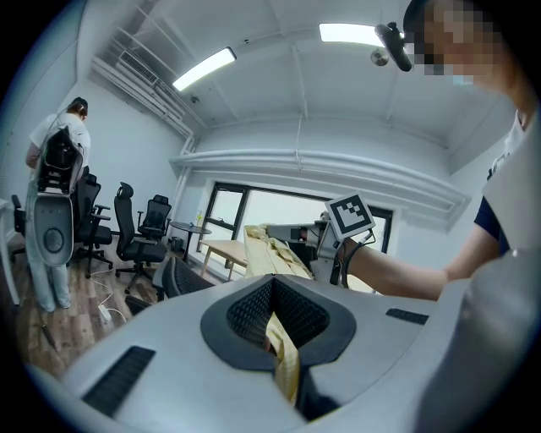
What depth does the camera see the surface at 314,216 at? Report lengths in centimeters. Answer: 217.3 centimeters
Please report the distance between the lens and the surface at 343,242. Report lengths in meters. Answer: 0.198 meters
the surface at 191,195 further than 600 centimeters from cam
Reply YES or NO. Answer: NO
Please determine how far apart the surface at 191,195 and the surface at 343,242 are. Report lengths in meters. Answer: 3.484 meters
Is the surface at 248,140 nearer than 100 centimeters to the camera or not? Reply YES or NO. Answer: NO
